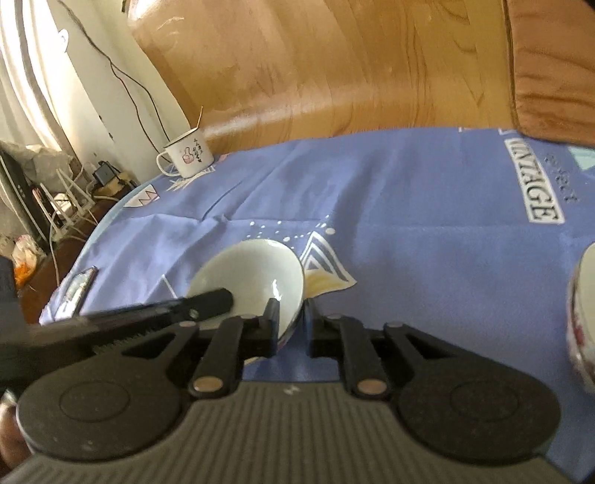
Operator: I want to know how far pixel column 140, row 165 is from pixel column 272, row 114.
(A) 42.9 cm
(B) 28.9 cm
Robot: A
Operator: Of pixel column 119, row 99 and pixel column 474, row 138, which has the smaller depth?
(A) pixel column 119, row 99
(B) pixel column 474, row 138
Robot: B
Operator: Less than 36 cm from the camera: is that where pixel column 113, row 214 is?
(A) Yes
(B) No
Robot: B
Operator: Work out how far pixel column 140, row 165 is from the camera's viewpoint.
(A) 120.8 cm
(B) 69.1 cm
Robot: B
